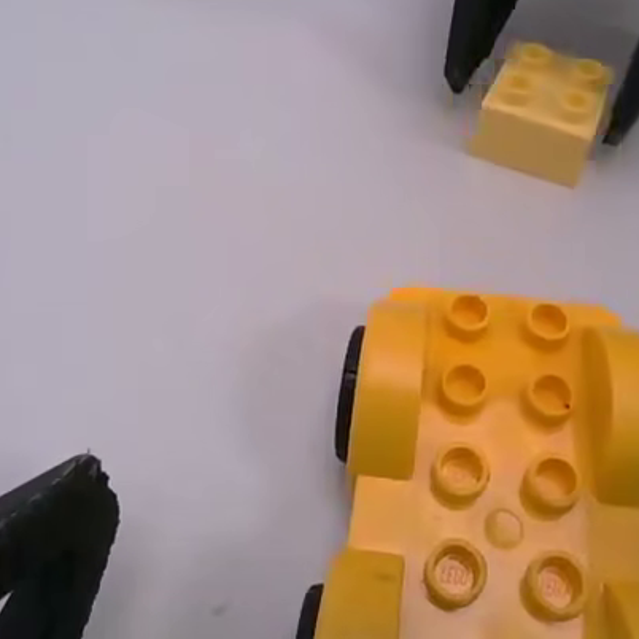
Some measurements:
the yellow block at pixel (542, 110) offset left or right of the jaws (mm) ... right 37
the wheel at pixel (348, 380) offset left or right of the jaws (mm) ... left 11
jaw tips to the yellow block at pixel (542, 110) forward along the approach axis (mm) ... 102
